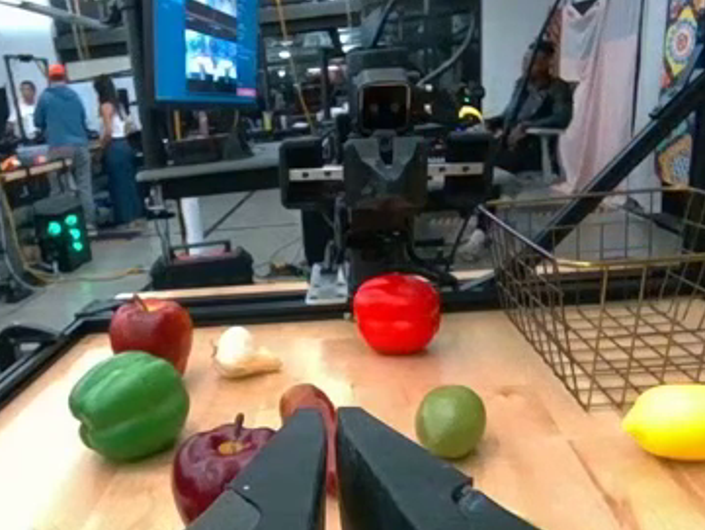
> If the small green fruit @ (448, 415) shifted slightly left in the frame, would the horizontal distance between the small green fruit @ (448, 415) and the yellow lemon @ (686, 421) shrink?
no
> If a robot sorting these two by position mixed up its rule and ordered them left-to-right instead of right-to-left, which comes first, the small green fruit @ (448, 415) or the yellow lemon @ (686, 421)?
the small green fruit
